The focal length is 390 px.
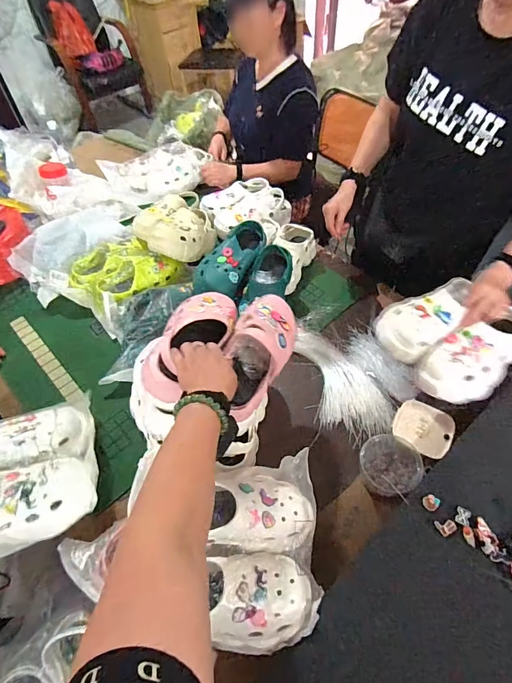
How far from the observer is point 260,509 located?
1.923 feet

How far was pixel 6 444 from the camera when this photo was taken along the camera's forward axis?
0.669m

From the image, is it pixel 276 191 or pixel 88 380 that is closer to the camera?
pixel 88 380

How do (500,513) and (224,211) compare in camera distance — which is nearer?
(500,513)

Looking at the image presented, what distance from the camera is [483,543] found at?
23.33 inches

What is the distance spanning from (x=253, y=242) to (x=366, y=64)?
1.759m

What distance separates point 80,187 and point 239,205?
0.605 m

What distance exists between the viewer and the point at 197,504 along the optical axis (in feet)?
1.191

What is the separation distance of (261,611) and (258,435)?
1.157ft

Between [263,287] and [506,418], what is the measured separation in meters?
0.573

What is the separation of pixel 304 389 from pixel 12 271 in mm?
910

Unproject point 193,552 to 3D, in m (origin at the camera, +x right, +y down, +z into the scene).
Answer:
(-0.053, 0.179, 0.320)

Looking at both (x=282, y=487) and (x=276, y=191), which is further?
(x=276, y=191)

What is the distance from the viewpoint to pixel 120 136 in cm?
168.5

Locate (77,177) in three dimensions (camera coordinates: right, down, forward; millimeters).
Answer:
(-630, -575, 1396)

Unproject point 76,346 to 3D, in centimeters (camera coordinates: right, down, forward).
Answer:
(-45.8, 1.3, 99.0)

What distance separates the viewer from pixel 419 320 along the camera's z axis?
76.9 centimetres

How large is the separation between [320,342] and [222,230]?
515 mm

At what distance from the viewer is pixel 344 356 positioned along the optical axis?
938 millimetres

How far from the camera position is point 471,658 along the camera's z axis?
528mm

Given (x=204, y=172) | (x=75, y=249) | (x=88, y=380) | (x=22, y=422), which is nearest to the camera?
(x=22, y=422)

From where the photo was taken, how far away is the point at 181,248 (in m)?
1.019

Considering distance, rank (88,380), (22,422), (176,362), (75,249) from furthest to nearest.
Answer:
(75,249) > (88,380) > (22,422) > (176,362)
